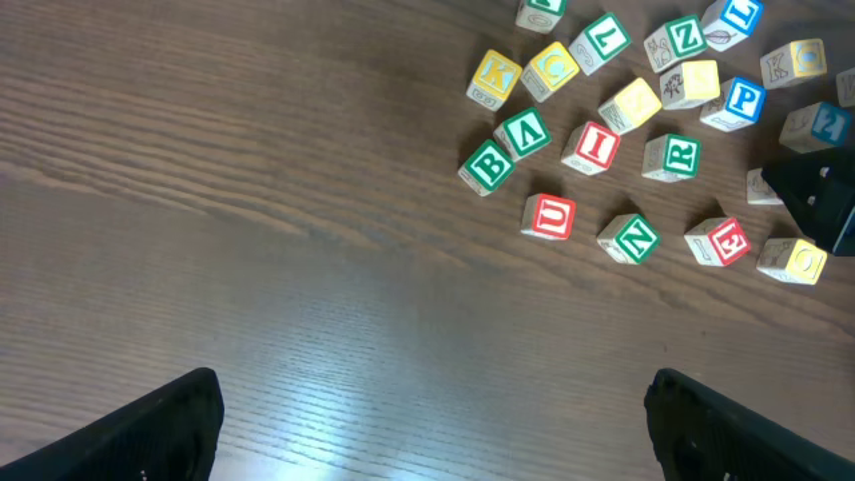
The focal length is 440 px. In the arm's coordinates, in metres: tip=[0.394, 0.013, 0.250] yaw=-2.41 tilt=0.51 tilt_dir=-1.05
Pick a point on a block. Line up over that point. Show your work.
Block: at (791, 261)
Spot straight below the gripper: (393, 295)
Error right in the image: about 0.322 m
Error up in the image: about 0.031 m
Image right, in the arm's axes = (cos(yaw), sin(yaw)) = (cos(-2.41), sin(-2.41)) = (-0.744, -0.668)
Image up, in the arm's axes = (-sin(yaw), cos(yaw)) = (0.668, -0.744)
Move = error right * image right + error up * image up = 0.322 * (-0.744, -0.668) + 0.031 * (0.668, -0.744) = (-0.219, -0.238) m
New position = tip + move = (0.394, 0.013) + (-0.219, -0.238) = (0.175, -0.225) m
Distance to move = sqrt((-0.219)^2 + (-0.238)^2) = 0.323 m
Already lined up (within 0.02 m)? 0.323 >= 0.02, so no
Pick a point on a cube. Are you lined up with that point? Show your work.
Cube: at (601, 42)
Spot straight below the gripper: (393, 295)
Error right in the image: about 0.159 m
Error up in the image: about 0.201 m
Image right, in the arm's axes = (cos(yaw), sin(yaw)) = (cos(-2.41), sin(-2.41)) = (-0.744, -0.668)
Image up, in the arm's axes = (-sin(yaw), cos(yaw)) = (0.668, -0.744)
Move = error right * image right + error up * image up = 0.159 * (-0.744, -0.668) + 0.201 * (0.668, -0.744) = (0.016, -0.256) m
New position = tip + move = (0.394, 0.013) + (0.016, -0.256) = (0.410, -0.243) m
Distance to move = sqrt(0.016^2 + (-0.256)^2) = 0.256 m
Lined up (within 0.02 m)? 0.256 >= 0.02, so no
